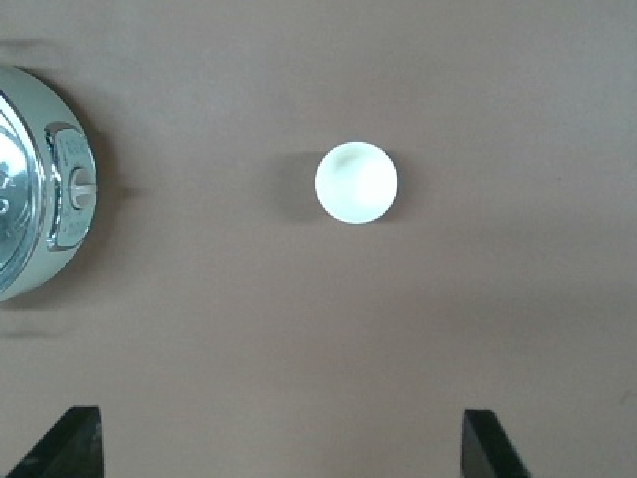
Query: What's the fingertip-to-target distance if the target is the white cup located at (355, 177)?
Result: 443 millimetres
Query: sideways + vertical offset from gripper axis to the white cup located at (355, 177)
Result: right by 44 millimetres, then up by 58 millimetres
